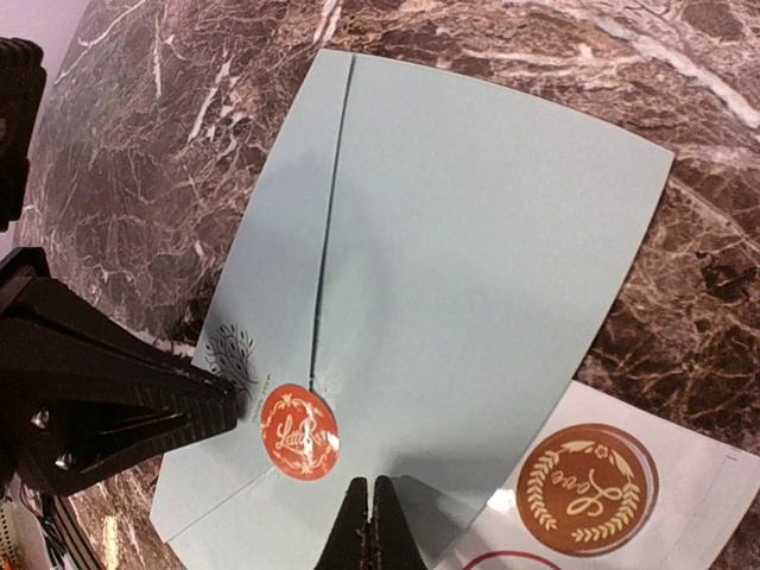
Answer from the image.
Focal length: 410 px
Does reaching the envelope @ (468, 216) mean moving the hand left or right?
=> right
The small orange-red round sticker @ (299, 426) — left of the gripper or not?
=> yes
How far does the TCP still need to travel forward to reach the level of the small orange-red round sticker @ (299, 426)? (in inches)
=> roughly 0.9 inches
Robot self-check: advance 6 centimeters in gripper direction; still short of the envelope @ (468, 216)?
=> no
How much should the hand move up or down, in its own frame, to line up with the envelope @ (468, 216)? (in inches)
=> 2.4 inches up
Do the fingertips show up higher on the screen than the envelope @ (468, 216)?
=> no
